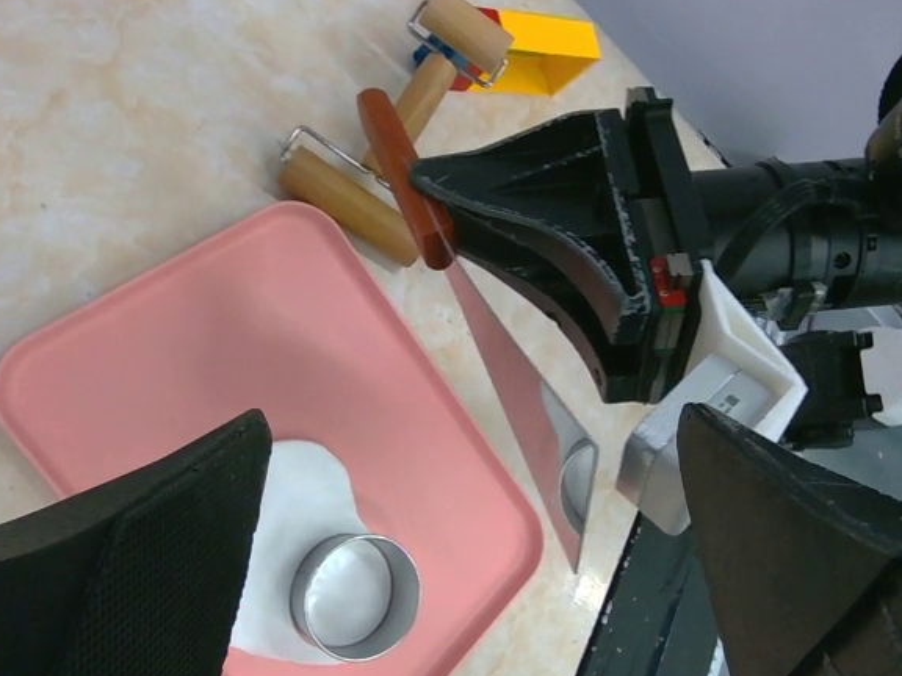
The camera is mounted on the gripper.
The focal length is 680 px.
How big is the sideways gap from the hand to the wooden roller near (312, 177), and which way?
[A] right by 0.108 metres [B] left by 0.108 metres
Answer:
[B]
what is distance of the wooden roller near (312, 177) to the camera
[A] 0.814 metres [B] 0.437 metres [C] 1.517 metres [D] 0.235 metres
Answer:
[B]
Please estimate how far the pink board near (260, 324) lies ahead of the gripper tips along its pointing axis.
[A] 0.060 metres [B] 0.194 metres [C] 0.108 metres
Answer:
[B]
Estimate the left/right move needed to align the gripper with the wooden rolling pin near (454, 21). Give it in m.
Answer:
left by 0.016 metres
The wooden rolling pin near (454, 21): how far in front of the fingers, along the direction the hand points?
[A] 0.368 metres [B] 0.598 metres
Answer:
[A]
Is the pink board near (260, 324) left or right of the robot hand?
[A] right [B] left
Answer:
[B]
